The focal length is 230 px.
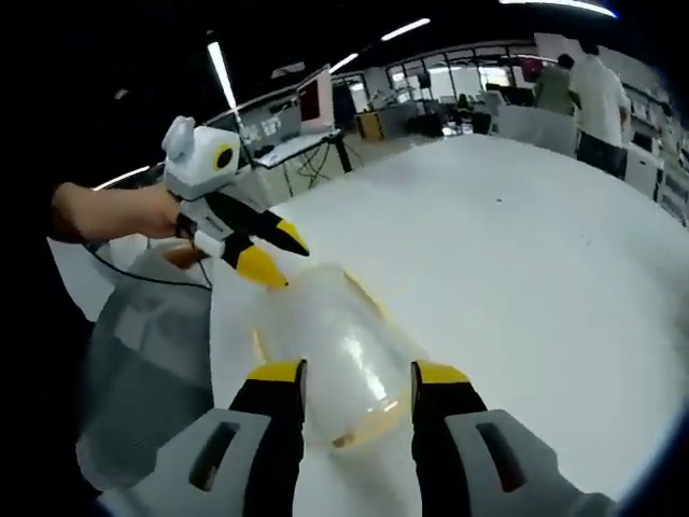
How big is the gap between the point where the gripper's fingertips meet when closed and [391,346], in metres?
0.11

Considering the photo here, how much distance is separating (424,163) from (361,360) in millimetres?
649

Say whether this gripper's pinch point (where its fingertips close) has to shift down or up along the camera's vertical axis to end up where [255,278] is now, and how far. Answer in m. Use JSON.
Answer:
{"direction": "up", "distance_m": 0.040}

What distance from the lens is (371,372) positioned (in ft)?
0.70

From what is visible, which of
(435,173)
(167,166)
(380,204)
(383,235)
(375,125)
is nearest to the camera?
(167,166)

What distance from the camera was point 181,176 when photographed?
6.36 inches

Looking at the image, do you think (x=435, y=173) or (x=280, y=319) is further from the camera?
(x=435, y=173)

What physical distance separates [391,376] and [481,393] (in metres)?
0.09

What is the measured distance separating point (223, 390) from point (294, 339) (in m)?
0.12

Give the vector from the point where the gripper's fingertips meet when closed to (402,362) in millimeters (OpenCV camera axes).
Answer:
(40, 48, 86)

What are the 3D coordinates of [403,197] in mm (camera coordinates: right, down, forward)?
(116, -147, 499)

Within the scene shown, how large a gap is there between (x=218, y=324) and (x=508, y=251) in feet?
1.57

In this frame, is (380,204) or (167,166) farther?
(380,204)

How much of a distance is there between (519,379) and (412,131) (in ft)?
17.94

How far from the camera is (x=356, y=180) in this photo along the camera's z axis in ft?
2.21

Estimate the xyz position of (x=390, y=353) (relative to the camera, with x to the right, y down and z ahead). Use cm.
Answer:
(4.0, 9.7, 22.5)

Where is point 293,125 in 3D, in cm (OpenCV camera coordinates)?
(-148.7, -343.7, 487.6)

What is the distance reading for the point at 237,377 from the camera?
24.1cm

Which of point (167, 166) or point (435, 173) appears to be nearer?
point (167, 166)

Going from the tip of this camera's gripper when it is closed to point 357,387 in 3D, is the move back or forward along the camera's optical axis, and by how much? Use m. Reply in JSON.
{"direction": "forward", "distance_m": 0.076}

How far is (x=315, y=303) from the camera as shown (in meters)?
0.31

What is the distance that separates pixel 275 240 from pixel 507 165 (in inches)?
27.07

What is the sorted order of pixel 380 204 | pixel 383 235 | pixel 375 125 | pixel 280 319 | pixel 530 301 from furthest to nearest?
pixel 375 125
pixel 380 204
pixel 383 235
pixel 280 319
pixel 530 301

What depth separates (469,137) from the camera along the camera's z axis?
34.71 inches

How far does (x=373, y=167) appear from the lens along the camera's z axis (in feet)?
2.46

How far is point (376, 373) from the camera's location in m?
0.21

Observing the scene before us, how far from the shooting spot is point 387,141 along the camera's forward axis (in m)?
4.39
